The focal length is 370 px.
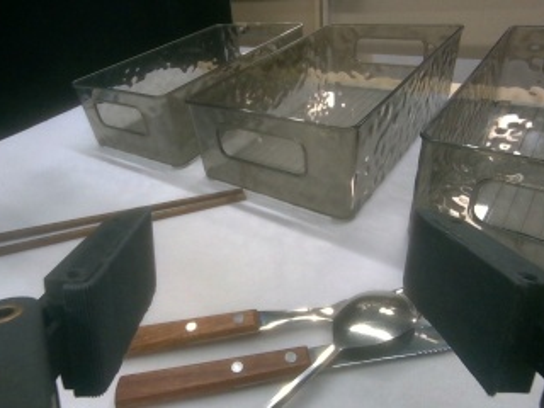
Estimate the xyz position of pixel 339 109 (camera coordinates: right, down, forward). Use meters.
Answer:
(0.077, -0.110, 0.436)

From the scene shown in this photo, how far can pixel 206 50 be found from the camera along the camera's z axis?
550 millimetres

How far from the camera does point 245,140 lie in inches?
12.06

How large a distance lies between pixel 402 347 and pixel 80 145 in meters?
0.415

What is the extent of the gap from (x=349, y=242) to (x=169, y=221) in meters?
0.145

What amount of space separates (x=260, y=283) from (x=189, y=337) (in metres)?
0.060

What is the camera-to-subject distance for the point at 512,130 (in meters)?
0.362

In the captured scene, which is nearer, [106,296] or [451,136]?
[106,296]

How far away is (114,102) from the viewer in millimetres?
363

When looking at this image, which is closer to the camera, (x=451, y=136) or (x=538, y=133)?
(x=451, y=136)

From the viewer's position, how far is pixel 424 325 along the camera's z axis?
20.3cm

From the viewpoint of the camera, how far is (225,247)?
0.270 m

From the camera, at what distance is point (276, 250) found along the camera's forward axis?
26.2 cm

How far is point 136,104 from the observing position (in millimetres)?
344

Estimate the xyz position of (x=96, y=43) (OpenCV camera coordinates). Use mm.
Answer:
(-311, -284, 629)

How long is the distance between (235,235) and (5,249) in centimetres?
19.2

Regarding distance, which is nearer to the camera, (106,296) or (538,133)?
(106,296)
